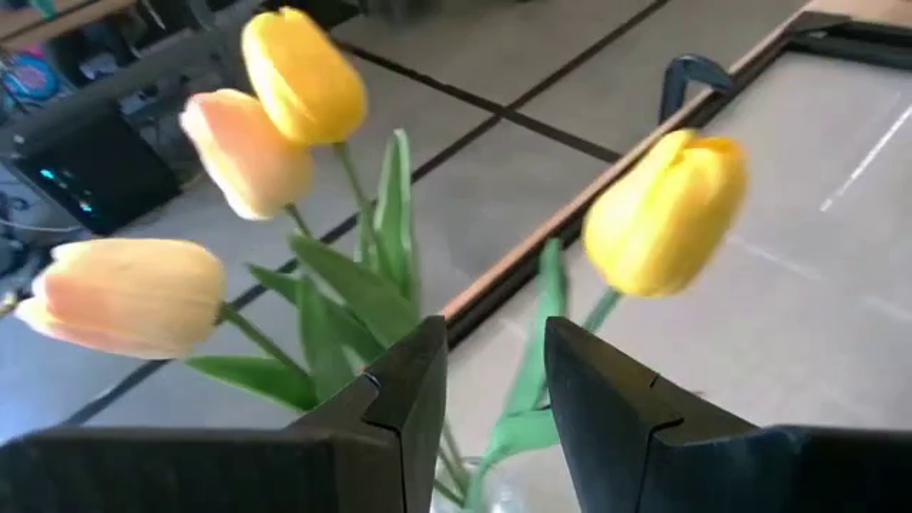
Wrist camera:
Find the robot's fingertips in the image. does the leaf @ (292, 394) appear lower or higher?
In the image, the leaf @ (292, 394) appears lower than the robot's fingertips.

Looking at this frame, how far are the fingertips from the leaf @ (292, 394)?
The gap is 111 millimeters.

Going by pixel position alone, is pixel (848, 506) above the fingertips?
No.

